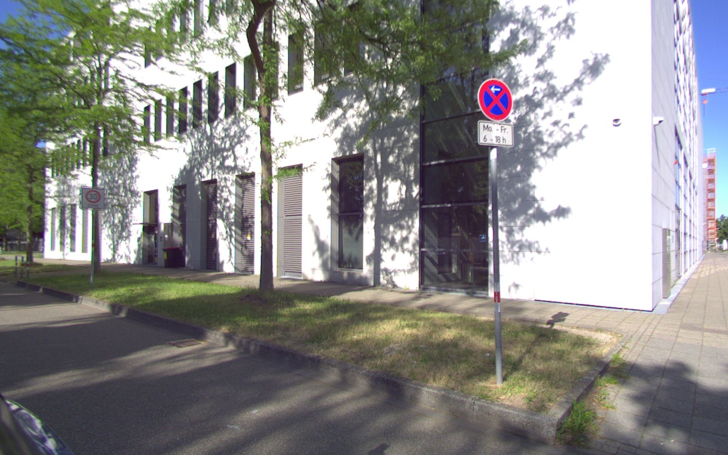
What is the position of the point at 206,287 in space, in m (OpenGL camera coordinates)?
(-4.75, -1.77, -12.45)

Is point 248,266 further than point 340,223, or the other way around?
point 248,266

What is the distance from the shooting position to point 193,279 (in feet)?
51.3

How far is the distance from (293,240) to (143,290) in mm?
5556

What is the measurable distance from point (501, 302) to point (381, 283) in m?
4.22

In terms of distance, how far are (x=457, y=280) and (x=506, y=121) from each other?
36.5 ft

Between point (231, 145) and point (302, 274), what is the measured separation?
7271mm

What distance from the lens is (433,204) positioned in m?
11.6

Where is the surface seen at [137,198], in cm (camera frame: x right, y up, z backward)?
(-1373, 172, -2505)

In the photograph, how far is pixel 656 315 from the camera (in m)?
7.20

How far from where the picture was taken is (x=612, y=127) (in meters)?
8.61

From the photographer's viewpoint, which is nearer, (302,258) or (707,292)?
(707,292)

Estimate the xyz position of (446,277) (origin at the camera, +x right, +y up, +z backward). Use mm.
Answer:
(3155, -1841, -15545)

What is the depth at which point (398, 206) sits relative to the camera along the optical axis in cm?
1225

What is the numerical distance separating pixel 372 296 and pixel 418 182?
3.52 m

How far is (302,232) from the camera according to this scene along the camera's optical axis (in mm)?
15017

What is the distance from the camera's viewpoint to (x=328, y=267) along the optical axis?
46.4ft

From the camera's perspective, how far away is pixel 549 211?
30.9 feet

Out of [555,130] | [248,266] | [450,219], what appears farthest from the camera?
[450,219]

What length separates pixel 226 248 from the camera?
18.4m

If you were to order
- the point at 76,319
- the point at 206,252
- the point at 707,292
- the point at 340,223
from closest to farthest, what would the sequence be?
the point at 76,319 < the point at 707,292 < the point at 340,223 < the point at 206,252

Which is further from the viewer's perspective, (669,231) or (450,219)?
(450,219)

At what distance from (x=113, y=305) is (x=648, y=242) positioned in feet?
37.6
